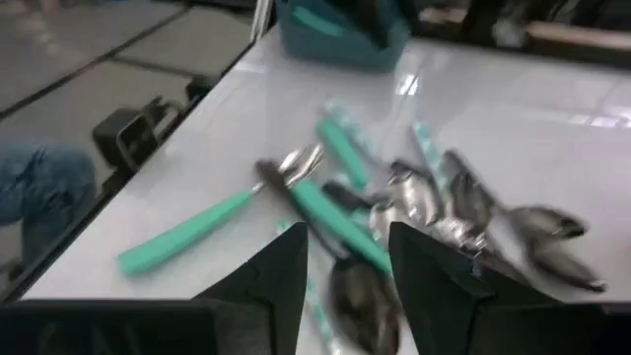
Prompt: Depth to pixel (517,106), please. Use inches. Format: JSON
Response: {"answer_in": 16.9}

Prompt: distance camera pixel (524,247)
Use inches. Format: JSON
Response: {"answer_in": 10.7}

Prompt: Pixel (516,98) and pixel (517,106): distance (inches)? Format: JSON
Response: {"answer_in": 0.8}

